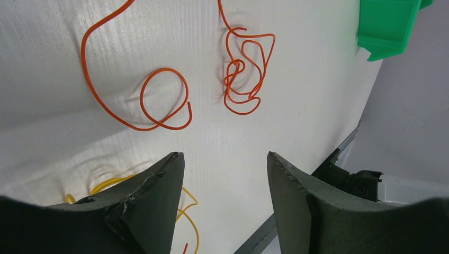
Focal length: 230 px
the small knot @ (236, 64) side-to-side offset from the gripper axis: right: 1 cm
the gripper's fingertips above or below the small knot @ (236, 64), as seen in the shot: below
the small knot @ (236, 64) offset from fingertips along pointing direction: 9 cm
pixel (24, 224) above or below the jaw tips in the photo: below
